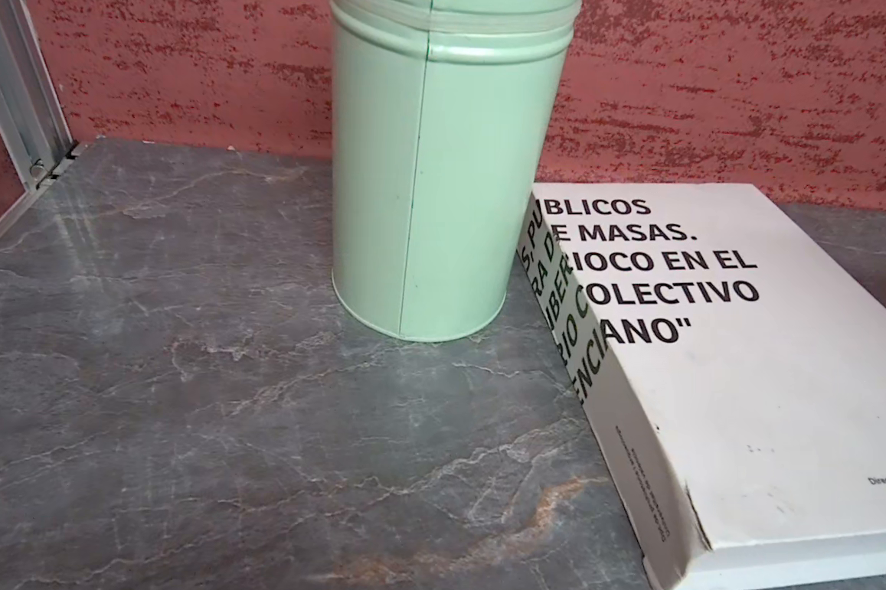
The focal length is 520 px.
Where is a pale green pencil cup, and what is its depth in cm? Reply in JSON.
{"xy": [448, 56], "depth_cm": 18.3}
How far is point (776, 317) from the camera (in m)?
0.249
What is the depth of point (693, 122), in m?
0.420
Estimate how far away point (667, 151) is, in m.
0.435
